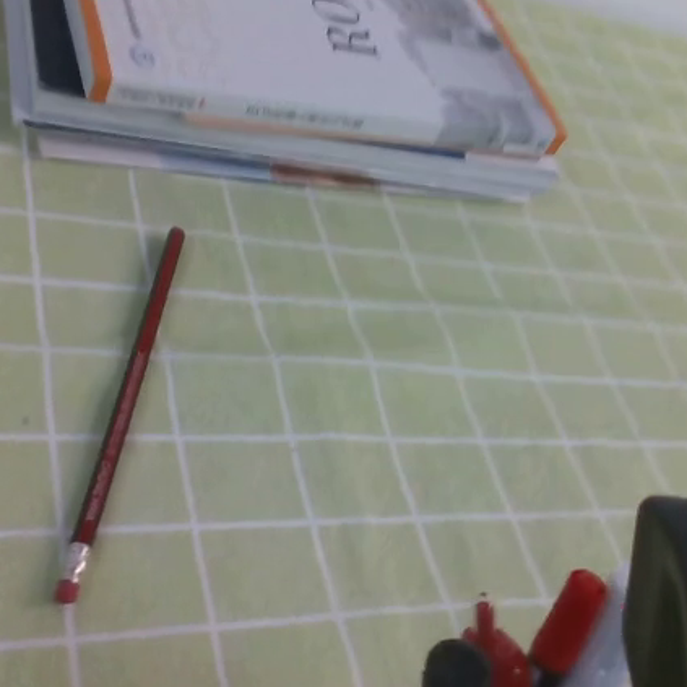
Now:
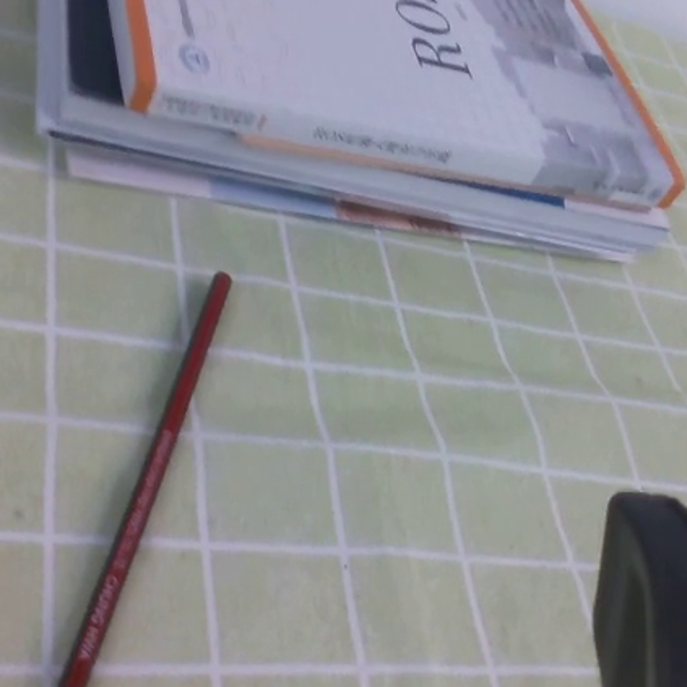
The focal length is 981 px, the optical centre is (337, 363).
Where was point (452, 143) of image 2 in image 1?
[364, 113]
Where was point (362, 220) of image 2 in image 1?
[293, 179]
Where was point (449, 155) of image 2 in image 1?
[362, 122]
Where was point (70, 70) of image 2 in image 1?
[38, 71]
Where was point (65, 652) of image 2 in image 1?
[74, 518]
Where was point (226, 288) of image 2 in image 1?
[180, 240]
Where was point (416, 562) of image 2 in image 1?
[351, 445]
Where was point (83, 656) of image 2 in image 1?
[89, 519]
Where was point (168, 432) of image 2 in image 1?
[141, 354]
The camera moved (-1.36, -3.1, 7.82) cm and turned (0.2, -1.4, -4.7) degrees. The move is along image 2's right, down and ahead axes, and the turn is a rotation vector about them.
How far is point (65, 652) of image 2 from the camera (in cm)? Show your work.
Match in image 1: (74, 518)
Lens distortion: small
With the camera's turn undone = (74, 518) rotated by (-0.2, 1.4, 4.7) degrees = (88, 500)
Parallax in y = 500 - 652 = -152 px
Pixels from centre = 500 - 363 = 137 px
Depth = (focal length * move down - pixels from centre * move ahead) / parallax = (981 * (-3.1) - 137 * 7.82) / (-152) = (-3041.1 - 1071.34) / (-152) = -4112.44 / (-152) = 27.1 cm
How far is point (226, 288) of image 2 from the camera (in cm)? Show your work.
Match in image 1: (180, 240)
Lens distortion: small
With the camera's turn undone = (180, 240) rotated by (-0.2, 1.4, 4.7) degrees = (215, 232)
Parallax in y = 232 - 288 = -56 px
Pixels from centre = 232 - 363 = -131 px
Depth = (focal length * move down - pixels from centre * move ahead) / parallax = (981 * (-3.1) - (-131) * 7.82) / (-56) = (-3041.1 - (-1024.42)) / (-56) = -2016.68 / (-56) = 36.0 cm
